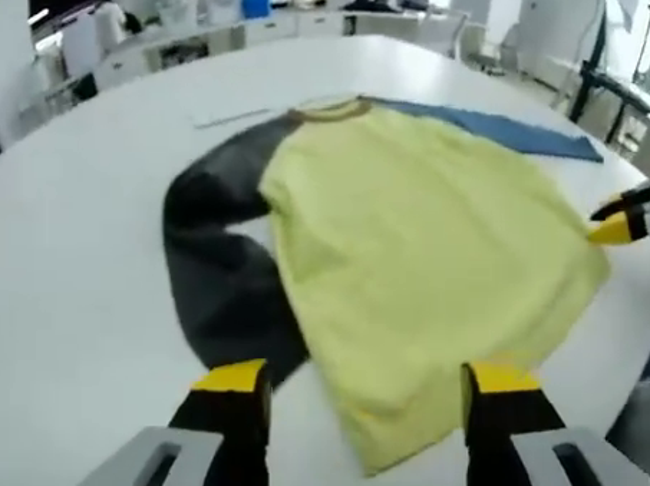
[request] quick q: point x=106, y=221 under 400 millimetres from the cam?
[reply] Yes.
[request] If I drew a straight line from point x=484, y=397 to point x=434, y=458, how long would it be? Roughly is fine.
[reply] Roughly 10 centimetres in a straight line.
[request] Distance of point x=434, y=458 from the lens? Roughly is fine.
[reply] Looks like 13 centimetres.
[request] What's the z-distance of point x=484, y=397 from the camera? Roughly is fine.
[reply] It's roughly 8 centimetres from the lens.
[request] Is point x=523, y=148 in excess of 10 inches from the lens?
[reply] Yes.
